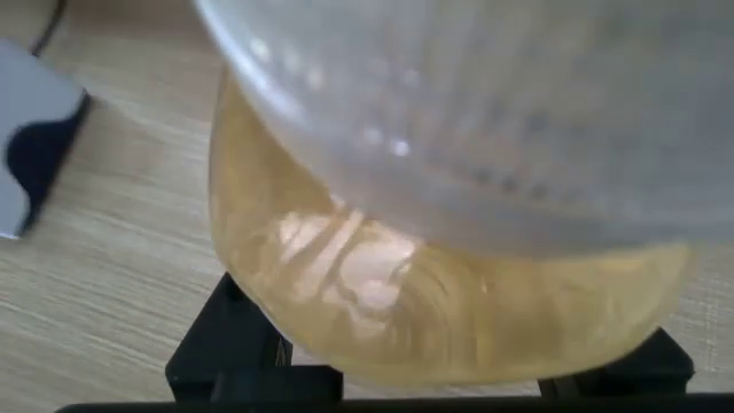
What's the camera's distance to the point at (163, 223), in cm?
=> 22.5 centimetres
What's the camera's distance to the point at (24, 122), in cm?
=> 22.9 centimetres
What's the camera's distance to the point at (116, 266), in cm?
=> 21.9 centimetres
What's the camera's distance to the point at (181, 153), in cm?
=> 23.9 centimetres
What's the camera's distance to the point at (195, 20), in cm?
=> 27.3 centimetres
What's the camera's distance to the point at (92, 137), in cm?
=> 25.1 centimetres
